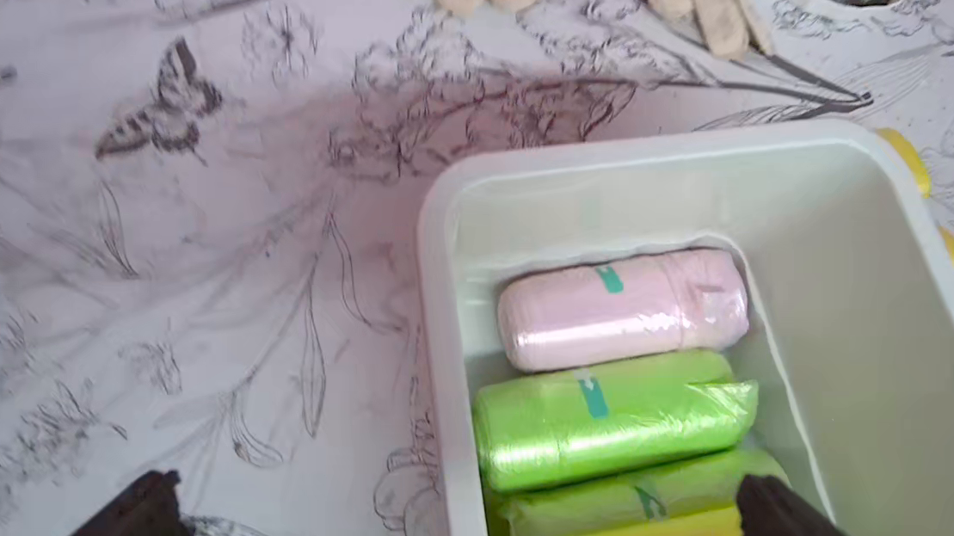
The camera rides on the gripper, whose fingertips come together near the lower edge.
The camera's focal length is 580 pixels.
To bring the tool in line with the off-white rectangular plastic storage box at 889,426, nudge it right.
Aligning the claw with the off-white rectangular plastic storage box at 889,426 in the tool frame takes 0.181 metres to the right and 0.109 metres down.
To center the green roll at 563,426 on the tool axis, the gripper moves 0.048 metres to the right and 0.140 metres down.
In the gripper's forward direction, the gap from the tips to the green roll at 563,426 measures 0.140 metres.
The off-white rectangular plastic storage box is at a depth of 0.245 metres.
